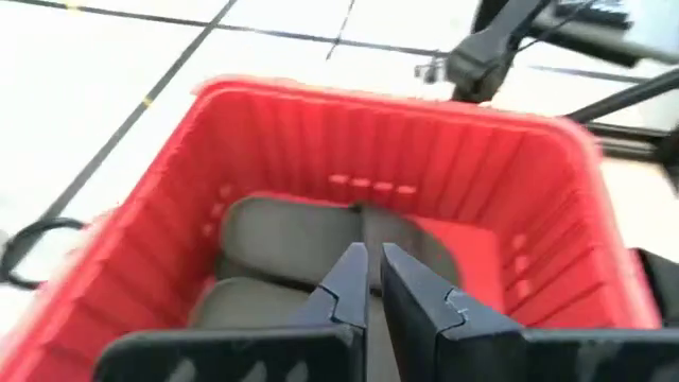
Is the surface at <405, 349> nearer to the point the photo was taken from than the surface at <400, 223>? Write 1 for yes and 0 for no.
Answer: 1
Which of the surface at <572, 156> and the surface at <653, 263> is the camera farther from?
Answer: The surface at <653, 263>
depth check: the surface at <66, 293> beyond the surface at <174, 265>? Write 1 for yes and 0 for no.
Answer: 0
Please give distance of the surface at <174, 265> from the surface at <207, 111>.
Answer: 172 millimetres
From the camera, how far is the surface at <207, 111>?
Answer: 384 millimetres
